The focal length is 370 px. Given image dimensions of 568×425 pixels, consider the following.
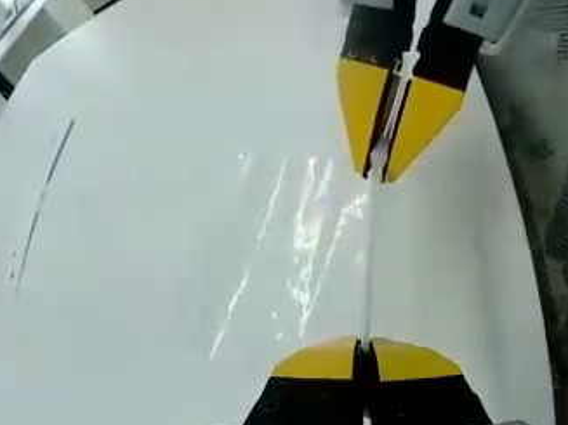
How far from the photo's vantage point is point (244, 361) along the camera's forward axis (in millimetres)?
248

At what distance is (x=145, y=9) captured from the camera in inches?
26.25

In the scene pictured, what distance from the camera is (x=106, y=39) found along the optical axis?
68.1 centimetres

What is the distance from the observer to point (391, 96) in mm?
150

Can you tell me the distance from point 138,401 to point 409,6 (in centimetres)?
33.9

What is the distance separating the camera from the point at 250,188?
312 millimetres

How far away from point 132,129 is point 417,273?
15.05 inches

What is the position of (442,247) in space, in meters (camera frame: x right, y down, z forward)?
(0.101, 0.024, 0.223)

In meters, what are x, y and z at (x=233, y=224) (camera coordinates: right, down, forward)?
(-0.042, 0.010, 0.302)

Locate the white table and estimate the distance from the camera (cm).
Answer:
[106,271], 34.7 cm

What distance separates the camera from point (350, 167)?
0.280m

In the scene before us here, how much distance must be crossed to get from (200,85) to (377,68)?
12.55 inches

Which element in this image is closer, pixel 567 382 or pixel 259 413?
pixel 259 413

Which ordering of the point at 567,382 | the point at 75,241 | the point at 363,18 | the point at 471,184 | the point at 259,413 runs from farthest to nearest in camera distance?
the point at 75,241, the point at 471,184, the point at 567,382, the point at 363,18, the point at 259,413

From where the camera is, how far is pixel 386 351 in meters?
0.100

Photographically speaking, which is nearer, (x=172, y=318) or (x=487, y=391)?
(x=487, y=391)

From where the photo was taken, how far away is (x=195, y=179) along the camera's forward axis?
34.5 centimetres

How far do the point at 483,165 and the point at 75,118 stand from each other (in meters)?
0.608

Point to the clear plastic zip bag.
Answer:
[297, 236]
